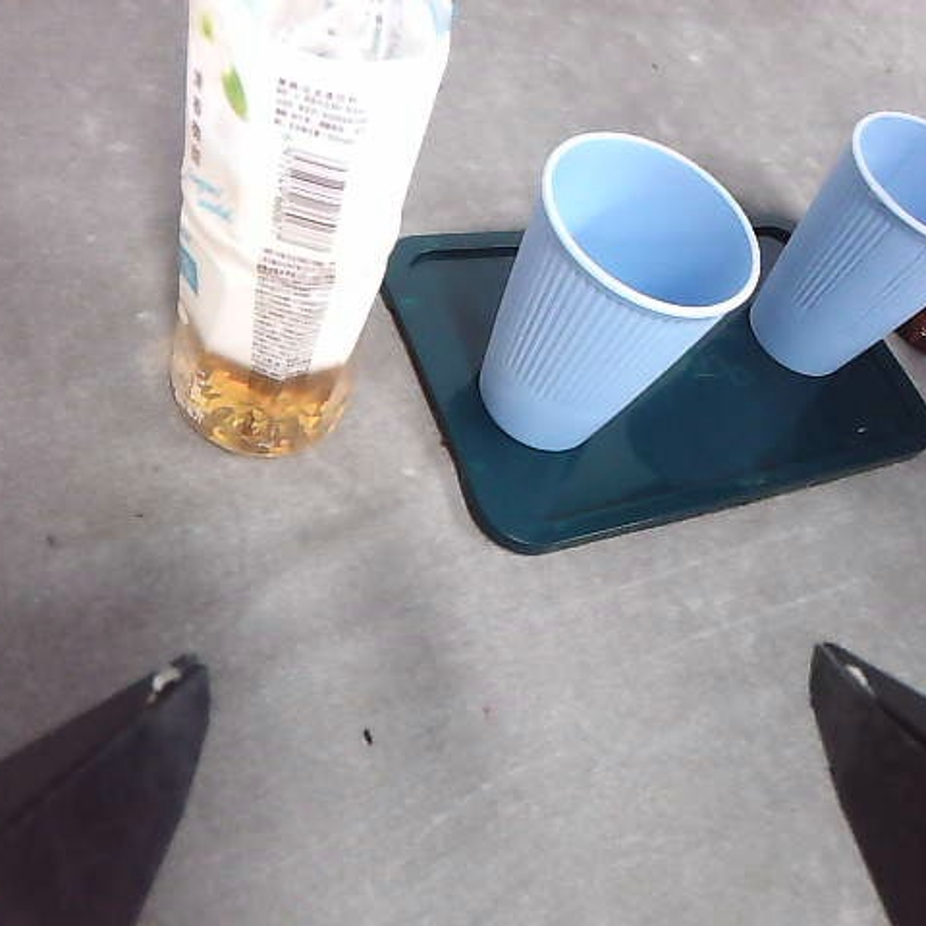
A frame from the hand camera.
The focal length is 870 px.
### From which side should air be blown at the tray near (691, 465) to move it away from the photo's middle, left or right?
Left

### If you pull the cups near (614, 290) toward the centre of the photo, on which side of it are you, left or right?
Left

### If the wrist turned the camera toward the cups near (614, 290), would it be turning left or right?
Right

